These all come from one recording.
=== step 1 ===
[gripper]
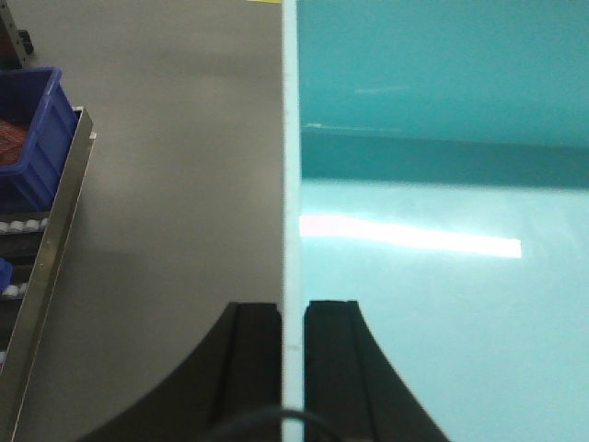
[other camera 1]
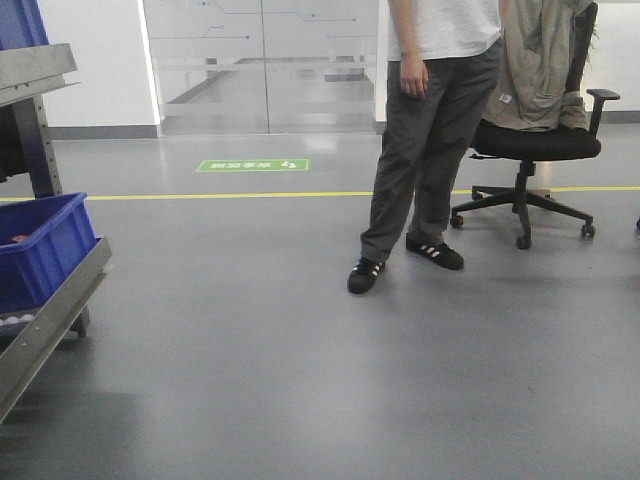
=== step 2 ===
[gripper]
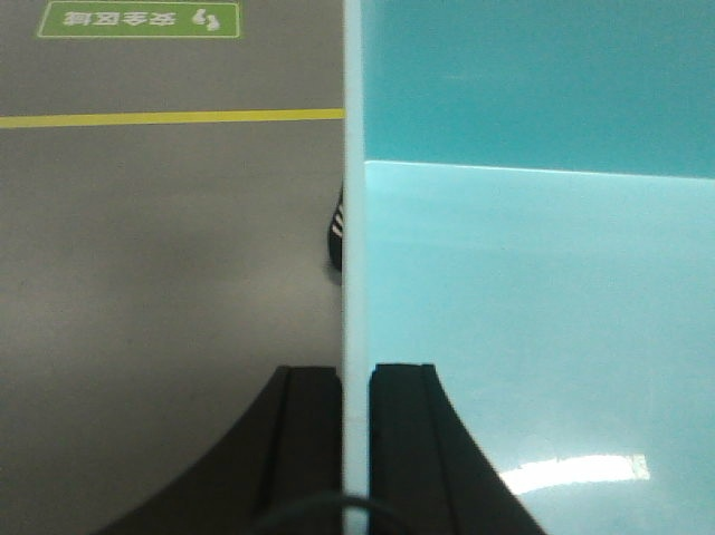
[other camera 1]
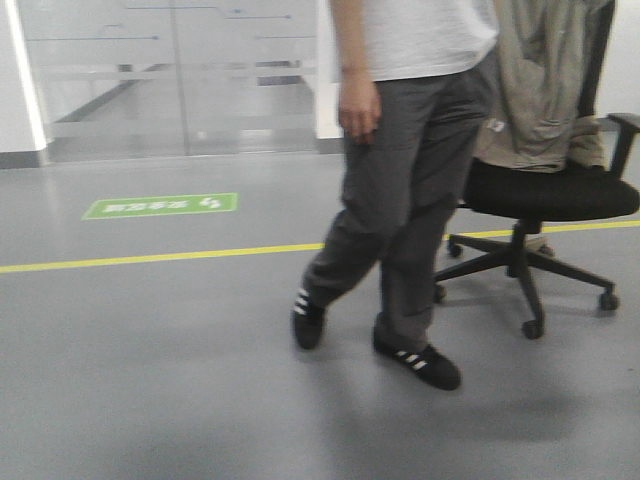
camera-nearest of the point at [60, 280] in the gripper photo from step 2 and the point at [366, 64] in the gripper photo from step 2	point at [366, 64] in the gripper photo from step 2
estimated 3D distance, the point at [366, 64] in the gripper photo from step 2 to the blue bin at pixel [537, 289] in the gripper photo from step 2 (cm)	10.9
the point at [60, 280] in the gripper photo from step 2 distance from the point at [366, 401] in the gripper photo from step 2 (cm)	143.8
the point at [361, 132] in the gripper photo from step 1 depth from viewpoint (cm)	22.9
